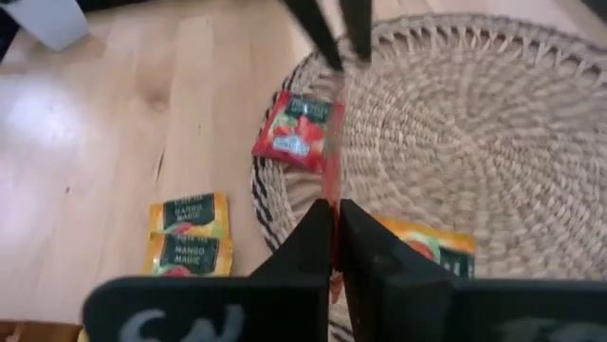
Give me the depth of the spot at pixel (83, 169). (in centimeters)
Depth: 29.5cm.
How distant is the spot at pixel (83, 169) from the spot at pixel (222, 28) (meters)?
0.234m or so.
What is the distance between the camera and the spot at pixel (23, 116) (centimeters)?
34.2cm from the camera.
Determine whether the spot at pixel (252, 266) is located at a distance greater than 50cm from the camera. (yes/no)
No
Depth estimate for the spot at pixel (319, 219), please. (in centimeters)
Approximately 9.0cm.
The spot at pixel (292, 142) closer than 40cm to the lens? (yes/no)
Yes
